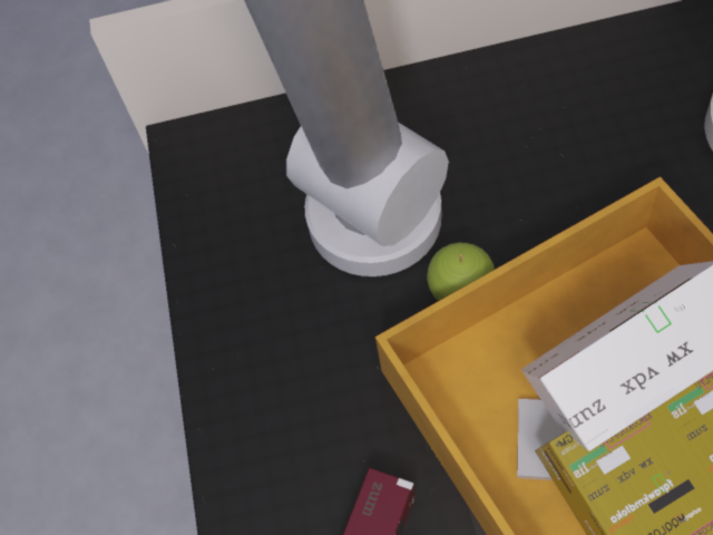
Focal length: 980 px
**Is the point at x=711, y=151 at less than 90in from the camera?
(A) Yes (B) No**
(A)

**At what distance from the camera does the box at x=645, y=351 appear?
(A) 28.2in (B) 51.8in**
(A)

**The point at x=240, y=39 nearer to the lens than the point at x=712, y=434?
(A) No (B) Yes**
(A)

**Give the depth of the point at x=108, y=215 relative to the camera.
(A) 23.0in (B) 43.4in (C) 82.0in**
(C)

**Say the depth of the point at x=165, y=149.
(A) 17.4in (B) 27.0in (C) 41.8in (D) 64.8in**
(C)

